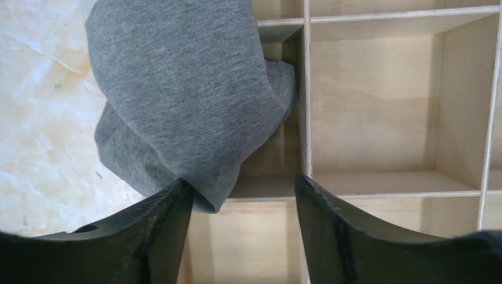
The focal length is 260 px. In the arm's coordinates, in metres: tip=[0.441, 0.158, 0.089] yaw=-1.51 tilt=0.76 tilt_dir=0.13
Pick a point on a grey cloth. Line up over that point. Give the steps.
Grey cloth: at (201, 99)
Spot straight below the gripper: (251, 159)
Offset right in the picture ~ -0.018 m
Offset up in the picture ~ 0.044 m
Picture right, in the arm's axes = (cos(yaw), sin(yaw)) = (cos(-1.51), sin(-1.51)) = (0.061, -0.998)
Picture up, in the arm's axes = (-sin(yaw), cos(yaw)) = (0.998, 0.061)
Move = offset right * picture right + offset up * picture up = -0.018 * (0.061, -0.998) + 0.044 * (0.998, 0.061) = (0.043, 0.021) m
Target = tip + move = (0.441, 0.158) + (0.043, 0.021) = (0.484, 0.179) m
Distance to move = sqrt(0.043**2 + 0.021**2) = 0.048 m
Lined up before the move (within 0.02 m)? 0.048 >= 0.02, so no
